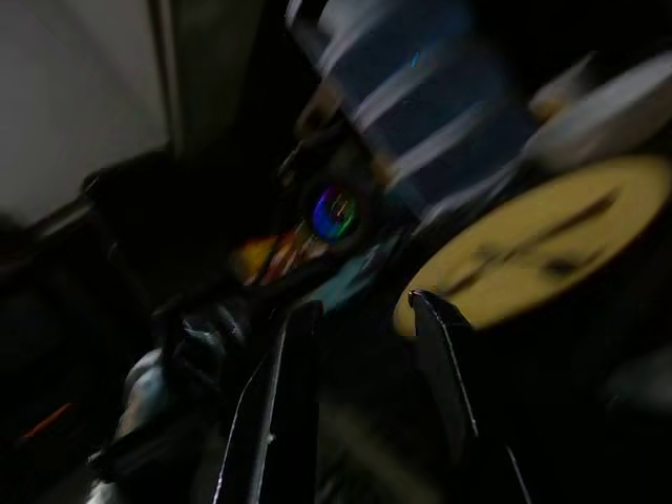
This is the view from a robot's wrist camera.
Pixel <365, 42> appears at a camera distance of 590 millimeters.
The distance of pixel <326, 75> from pixel <253, 423> is about 631 millimeters.
The image puts pixel <390, 174> at a depth of 691 millimeters.
Of pixel <557, 279> and pixel <253, 423>, nearest the camera position is pixel <253, 423>.
Looking through the camera, pixel <628, 132> is about 381 millimeters away.
